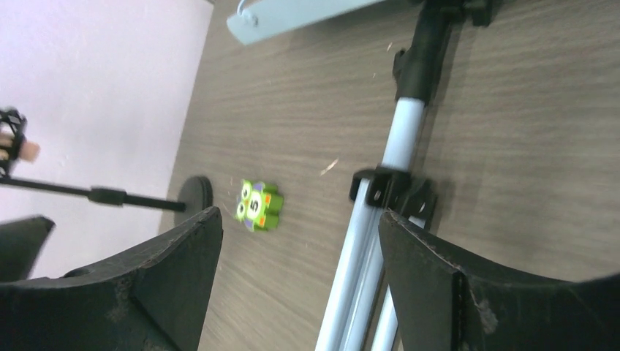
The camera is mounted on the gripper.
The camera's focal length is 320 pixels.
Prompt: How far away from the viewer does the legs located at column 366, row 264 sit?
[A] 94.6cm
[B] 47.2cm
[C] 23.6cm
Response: [C] 23.6cm

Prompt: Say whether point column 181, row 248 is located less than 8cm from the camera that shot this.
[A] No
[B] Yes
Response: [A] No

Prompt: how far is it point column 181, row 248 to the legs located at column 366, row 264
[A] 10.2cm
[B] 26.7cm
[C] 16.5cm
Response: [C] 16.5cm

